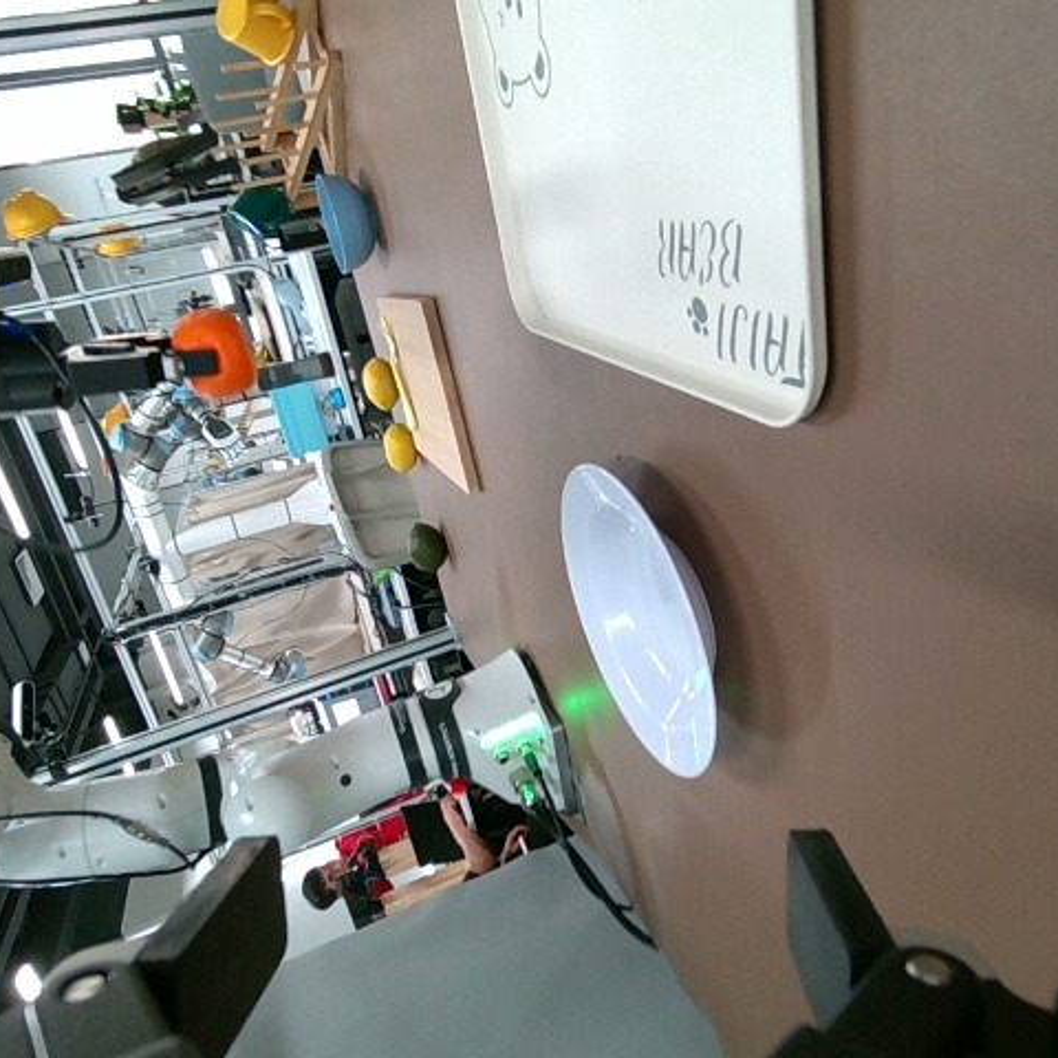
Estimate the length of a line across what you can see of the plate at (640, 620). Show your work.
Physical size ≈ 21.0 cm
Edge pixels: (581, 467), (708, 764)
Apparent size = √((708 − 581)² + (764 − 467)²) = 323 px
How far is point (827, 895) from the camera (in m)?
0.12
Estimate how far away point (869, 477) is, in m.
0.35
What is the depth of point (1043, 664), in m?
0.29
